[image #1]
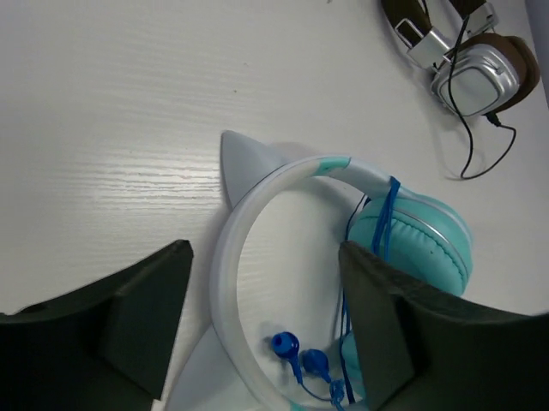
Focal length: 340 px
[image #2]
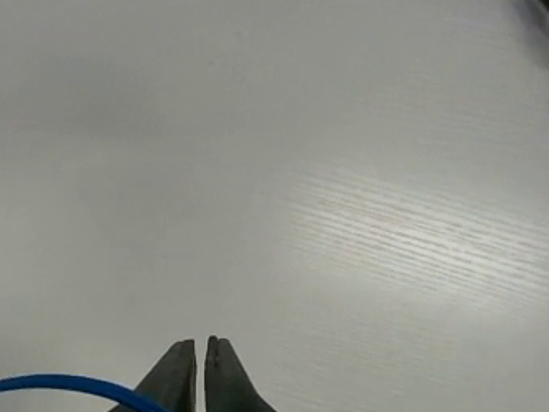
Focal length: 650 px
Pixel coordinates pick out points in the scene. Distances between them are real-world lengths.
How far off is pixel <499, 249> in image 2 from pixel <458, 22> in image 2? 143 millimetres
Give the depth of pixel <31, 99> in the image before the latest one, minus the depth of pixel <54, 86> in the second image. -243 millimetres
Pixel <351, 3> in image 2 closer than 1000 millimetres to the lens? yes
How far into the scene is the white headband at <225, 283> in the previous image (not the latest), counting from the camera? 201 millimetres
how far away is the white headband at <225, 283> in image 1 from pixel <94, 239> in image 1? 75 millimetres
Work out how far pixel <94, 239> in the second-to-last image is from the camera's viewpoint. 171 millimetres
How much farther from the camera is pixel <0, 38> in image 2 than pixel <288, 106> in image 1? 165 millimetres
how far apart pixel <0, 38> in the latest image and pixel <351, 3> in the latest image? 226 millimetres
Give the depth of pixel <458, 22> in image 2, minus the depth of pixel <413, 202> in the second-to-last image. 202 millimetres
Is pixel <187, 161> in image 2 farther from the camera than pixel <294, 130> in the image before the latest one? yes
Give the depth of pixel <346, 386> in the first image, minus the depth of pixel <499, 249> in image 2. -156 millimetres
